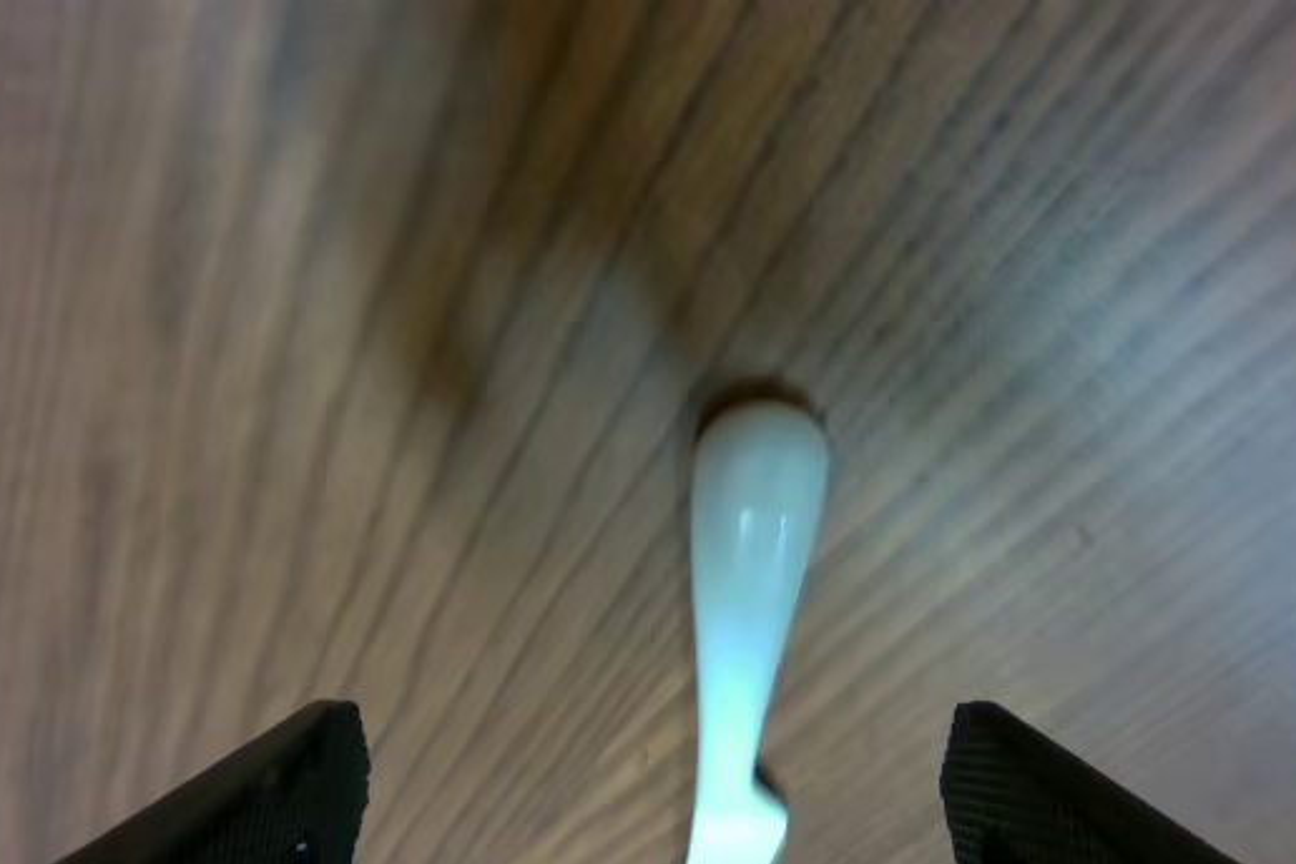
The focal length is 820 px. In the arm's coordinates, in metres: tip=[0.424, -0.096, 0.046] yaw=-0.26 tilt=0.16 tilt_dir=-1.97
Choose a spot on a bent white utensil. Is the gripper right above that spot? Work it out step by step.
Bent white utensil: at (762, 443)
Where the gripper would land: (649, 470)
Gap right in the picture ≈ 0.018 m
Gap up in the picture ≈ 0.009 m
Picture right, in the arm's axes = (cos(yaw), sin(yaw)) = (cos(-0.26), sin(-0.26)) = (0.966, -0.257)
Picture up, in the arm's axes = (-sin(yaw), cos(yaw)) = (0.257, 0.966)
Move = gap right × picture right + gap up × picture up = 0.018 × (0.966, -0.257) + 0.009 × (0.257, 0.966) = (0.020, 0.004) m
Goal = tip + move = (0.424, -0.096) + (0.020, 0.004) = (0.444, -0.092) m
Distance to move = √(0.020² + 0.004²) = 0.02040 m
Lined up (within 0.02 m)? 0.02040 ≥ 0.02, so no
